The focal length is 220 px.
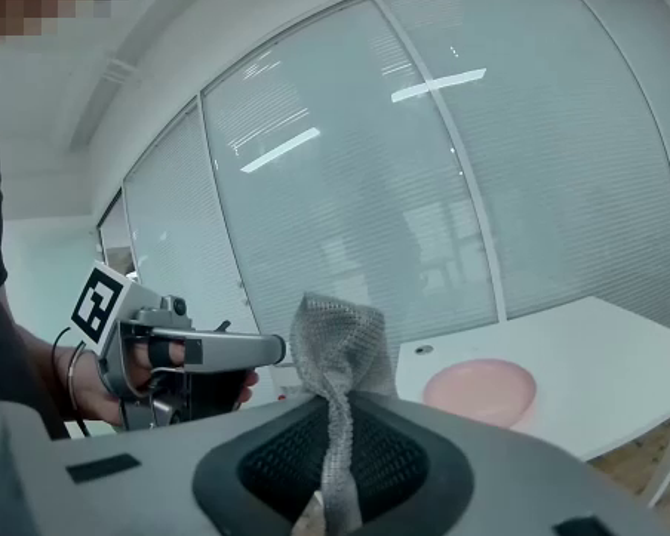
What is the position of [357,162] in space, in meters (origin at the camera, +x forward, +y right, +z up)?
(0.814, 0.086, 0.408)

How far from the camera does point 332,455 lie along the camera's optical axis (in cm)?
8.5

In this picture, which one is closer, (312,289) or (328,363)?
(328,363)

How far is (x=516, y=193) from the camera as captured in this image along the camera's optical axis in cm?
63.3

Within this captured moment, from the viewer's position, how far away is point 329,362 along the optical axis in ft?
0.33

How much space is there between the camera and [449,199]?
72.4 cm

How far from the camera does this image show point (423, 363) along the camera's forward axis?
2.019 feet

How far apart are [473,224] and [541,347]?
0.46 metres

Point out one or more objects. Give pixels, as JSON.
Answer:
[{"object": "grey mesh cloth", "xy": [337, 338]}]

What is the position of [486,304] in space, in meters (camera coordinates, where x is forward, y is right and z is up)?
(0.722, 0.561, -0.131)

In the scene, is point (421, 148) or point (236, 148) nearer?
point (421, 148)

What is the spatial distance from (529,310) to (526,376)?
0.45 meters

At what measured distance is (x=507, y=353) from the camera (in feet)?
1.62

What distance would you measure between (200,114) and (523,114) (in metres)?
1.54

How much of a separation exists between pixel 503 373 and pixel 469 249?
45.6 cm

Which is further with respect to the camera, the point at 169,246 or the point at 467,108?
the point at 169,246

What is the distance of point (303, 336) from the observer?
10.4cm

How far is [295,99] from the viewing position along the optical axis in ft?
2.82
